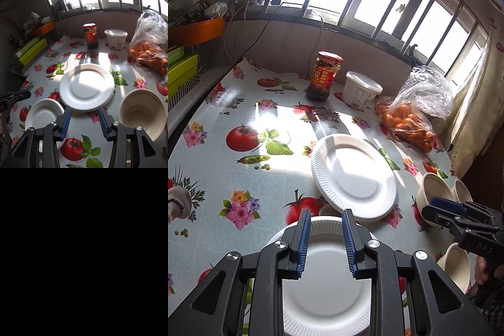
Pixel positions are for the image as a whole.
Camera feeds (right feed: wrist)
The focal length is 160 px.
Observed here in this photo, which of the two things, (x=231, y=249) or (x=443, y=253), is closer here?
(x=231, y=249)

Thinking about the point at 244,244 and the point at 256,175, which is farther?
the point at 256,175

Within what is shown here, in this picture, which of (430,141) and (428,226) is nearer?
(428,226)

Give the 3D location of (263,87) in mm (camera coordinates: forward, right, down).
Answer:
(375, -200, -231)

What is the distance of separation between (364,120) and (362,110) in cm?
5.7

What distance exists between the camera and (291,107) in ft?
1.17

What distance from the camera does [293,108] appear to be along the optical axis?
13.91 inches

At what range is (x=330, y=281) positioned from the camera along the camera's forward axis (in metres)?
0.17

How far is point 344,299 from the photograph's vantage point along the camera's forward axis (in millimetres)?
156

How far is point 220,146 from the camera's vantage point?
0.22 m

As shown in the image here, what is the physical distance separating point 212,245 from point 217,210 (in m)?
0.05

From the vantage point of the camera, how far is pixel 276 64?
1.532 ft

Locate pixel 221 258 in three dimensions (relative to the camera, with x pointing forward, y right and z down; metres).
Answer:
(0.133, -0.140, 0.111)

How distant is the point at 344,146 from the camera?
1.027ft

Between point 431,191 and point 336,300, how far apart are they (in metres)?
0.31

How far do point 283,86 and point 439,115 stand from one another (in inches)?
18.02

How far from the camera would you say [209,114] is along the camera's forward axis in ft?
0.79
